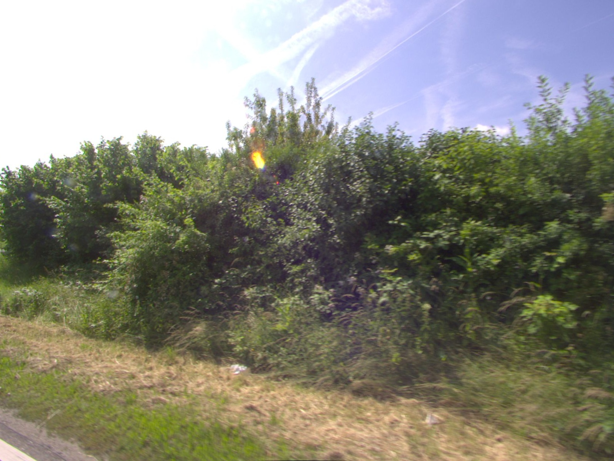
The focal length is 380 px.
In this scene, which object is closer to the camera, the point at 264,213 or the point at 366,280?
the point at 366,280

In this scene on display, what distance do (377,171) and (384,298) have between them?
2.32 meters

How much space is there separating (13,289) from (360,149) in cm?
1171

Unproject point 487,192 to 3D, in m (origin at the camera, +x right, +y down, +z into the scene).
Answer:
(2.82, -0.57, 5.93)

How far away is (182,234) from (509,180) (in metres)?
5.84

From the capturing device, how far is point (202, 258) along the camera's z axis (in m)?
7.73

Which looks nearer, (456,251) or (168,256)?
(456,251)

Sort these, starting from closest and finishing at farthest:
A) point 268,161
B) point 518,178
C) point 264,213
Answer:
point 518,178, point 264,213, point 268,161

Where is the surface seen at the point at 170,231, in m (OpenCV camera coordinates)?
(-2.74, 0.02, 7.50)

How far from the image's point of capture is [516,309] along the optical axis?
5140 mm

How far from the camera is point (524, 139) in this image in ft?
18.8

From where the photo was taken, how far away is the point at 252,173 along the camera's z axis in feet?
30.2

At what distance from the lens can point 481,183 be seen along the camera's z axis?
6010mm

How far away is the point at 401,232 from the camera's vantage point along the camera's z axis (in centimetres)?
618

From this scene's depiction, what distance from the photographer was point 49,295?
997 centimetres

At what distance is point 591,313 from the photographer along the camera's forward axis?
4.69m

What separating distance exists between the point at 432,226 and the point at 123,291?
683 centimetres

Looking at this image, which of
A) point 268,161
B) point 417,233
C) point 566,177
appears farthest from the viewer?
point 268,161

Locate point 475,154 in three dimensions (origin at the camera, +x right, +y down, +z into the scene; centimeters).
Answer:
(256, -110, 578)

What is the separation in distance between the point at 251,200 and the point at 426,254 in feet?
13.4

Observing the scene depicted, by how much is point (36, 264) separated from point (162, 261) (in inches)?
501

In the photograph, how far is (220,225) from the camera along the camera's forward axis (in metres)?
8.12
